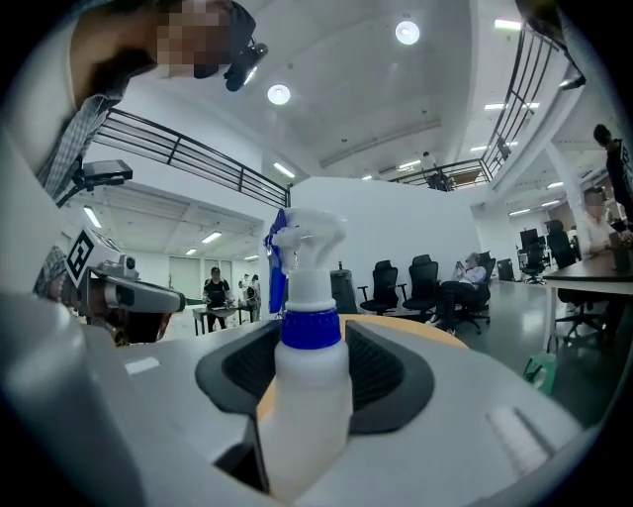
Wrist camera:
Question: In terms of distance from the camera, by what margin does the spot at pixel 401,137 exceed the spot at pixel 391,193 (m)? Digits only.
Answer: 0.99

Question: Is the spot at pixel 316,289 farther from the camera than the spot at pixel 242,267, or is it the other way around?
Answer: spot at pixel 242,267

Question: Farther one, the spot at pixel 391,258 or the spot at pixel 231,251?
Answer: spot at pixel 231,251

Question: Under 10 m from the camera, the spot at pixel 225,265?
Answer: Yes

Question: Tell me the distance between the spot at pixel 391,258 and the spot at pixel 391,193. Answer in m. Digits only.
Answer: 1.14

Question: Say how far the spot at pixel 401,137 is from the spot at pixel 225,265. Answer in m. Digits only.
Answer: 7.65

